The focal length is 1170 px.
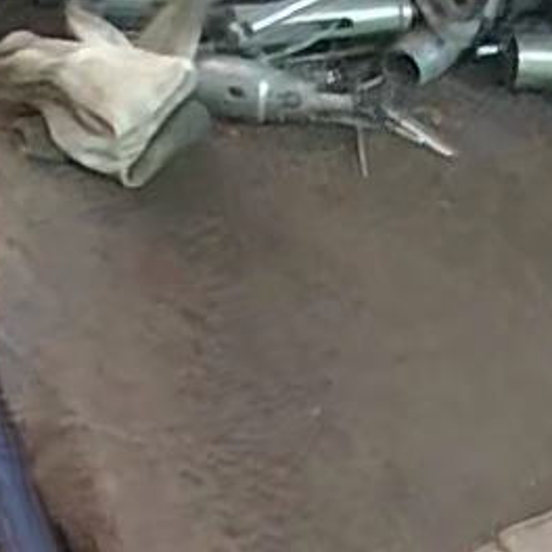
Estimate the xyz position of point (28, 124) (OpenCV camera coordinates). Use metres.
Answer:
(-0.094, -0.058, 0.458)

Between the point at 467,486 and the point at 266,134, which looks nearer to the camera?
the point at 467,486

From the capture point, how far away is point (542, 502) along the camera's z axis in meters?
0.35

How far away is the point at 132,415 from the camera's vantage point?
0.37 metres

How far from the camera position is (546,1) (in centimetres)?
51.7

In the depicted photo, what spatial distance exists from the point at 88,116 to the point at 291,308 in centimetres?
10.7

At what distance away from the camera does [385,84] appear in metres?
0.50

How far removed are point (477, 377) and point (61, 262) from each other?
14.8 centimetres

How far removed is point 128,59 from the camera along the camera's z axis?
450 mm

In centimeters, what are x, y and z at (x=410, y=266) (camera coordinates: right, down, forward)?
(5.0, -0.3, 43.0)

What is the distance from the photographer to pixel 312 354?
0.39 meters

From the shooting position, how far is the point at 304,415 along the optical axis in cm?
37.6

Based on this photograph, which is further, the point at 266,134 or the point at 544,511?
the point at 266,134

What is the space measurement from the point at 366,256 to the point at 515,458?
102 millimetres

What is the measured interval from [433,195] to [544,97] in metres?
0.09

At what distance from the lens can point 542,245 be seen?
0.44 m

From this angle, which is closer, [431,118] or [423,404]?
[423,404]

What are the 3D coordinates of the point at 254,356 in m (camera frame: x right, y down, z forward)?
(-0.007, 0.026, 0.393)

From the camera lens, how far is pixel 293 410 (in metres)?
0.38

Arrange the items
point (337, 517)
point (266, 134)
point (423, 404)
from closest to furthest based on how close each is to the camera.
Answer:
point (337, 517), point (423, 404), point (266, 134)

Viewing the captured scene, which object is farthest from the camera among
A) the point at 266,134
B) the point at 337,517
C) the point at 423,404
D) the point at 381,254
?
the point at 266,134

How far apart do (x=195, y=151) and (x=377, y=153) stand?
0.243ft

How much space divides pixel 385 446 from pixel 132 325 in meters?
0.10
